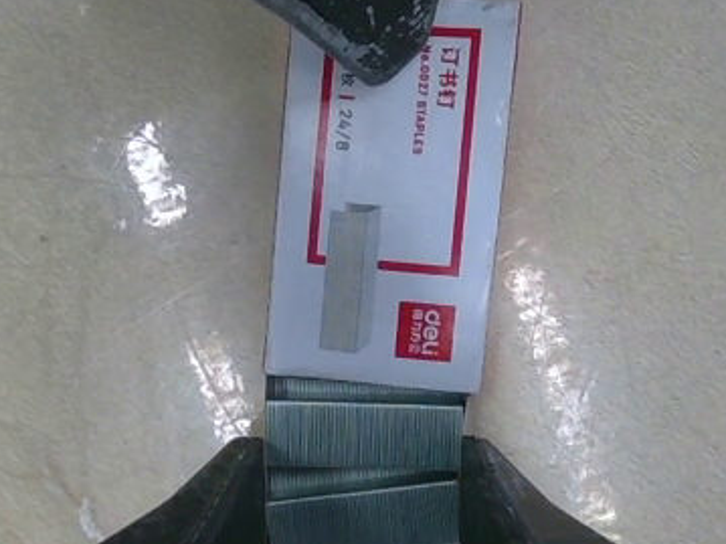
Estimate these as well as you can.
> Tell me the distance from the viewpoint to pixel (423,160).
138 millimeters.
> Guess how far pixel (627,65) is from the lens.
150 millimeters.
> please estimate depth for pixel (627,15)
150 millimeters.
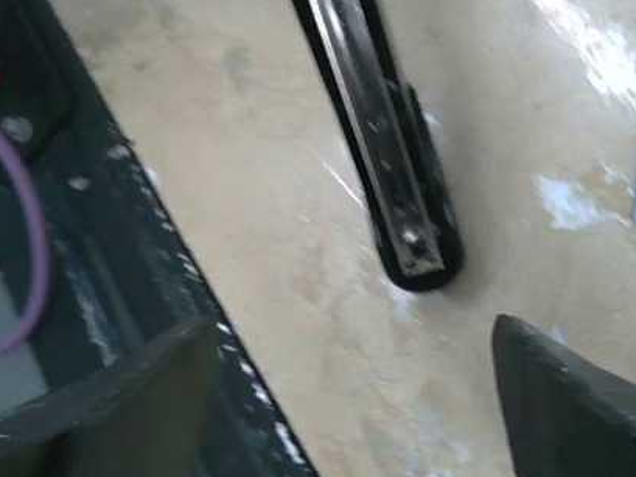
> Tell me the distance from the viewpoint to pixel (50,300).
323 millimeters.
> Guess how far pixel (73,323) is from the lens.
313 millimeters.
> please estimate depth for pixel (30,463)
70 millimeters.
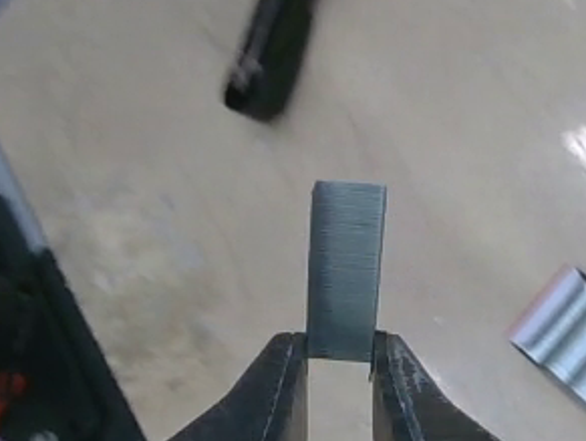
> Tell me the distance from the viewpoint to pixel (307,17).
423 millimeters.
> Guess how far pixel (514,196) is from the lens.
335 millimeters.
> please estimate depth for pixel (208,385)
394 millimeters.
